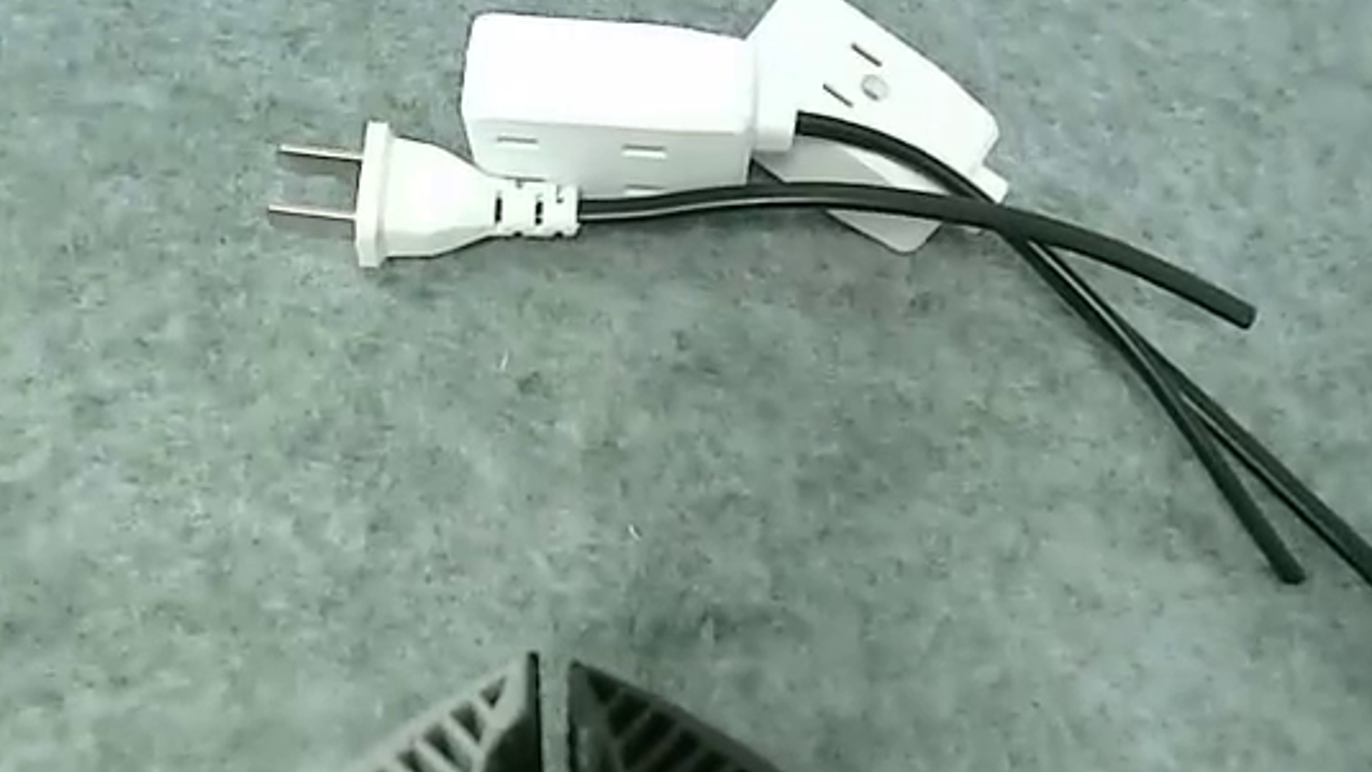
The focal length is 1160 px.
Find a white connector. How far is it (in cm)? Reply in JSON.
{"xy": [426, 203], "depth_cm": 16.4}
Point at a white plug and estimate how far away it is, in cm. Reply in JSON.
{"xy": [614, 109], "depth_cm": 16.4}
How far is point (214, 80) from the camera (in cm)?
16.3
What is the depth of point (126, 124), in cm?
16.1
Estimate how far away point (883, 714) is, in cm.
17.0
